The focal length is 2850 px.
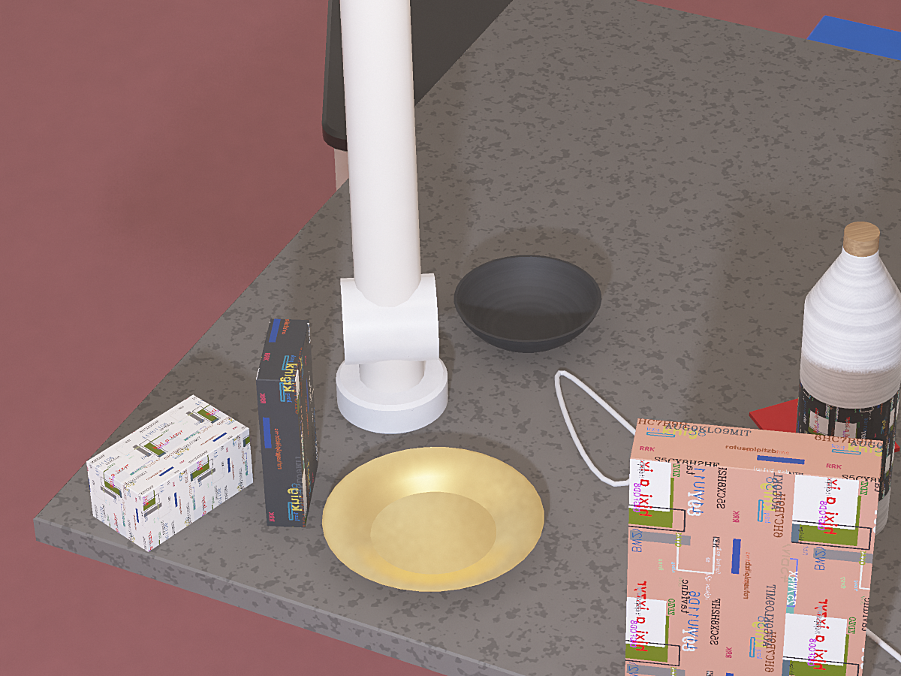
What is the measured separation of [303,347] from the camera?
2.536 meters

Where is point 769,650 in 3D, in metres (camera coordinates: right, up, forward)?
(0.264, -0.257, 2.354)

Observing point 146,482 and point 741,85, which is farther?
point 741,85

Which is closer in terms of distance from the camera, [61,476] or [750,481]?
[750,481]

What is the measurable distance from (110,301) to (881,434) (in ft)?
6.529

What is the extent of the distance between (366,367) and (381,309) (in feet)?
0.241

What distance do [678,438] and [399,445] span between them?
0.471m

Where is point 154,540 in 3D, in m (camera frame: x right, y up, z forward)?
(-0.267, -0.182, 2.571)

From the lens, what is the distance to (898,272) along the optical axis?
9.498ft

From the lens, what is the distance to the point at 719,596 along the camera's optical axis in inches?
91.66

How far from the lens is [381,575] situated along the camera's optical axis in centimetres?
251.6

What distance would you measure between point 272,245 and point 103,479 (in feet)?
6.024

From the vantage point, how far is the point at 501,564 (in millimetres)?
2525

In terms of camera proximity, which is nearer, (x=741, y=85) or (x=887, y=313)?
(x=887, y=313)

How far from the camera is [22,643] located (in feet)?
12.066

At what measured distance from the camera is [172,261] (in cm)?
435.3

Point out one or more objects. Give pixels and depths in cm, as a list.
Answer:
- plate (432, 519): 259.5 cm
- bottle (854, 353): 243.4 cm

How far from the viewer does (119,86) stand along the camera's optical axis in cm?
476.1
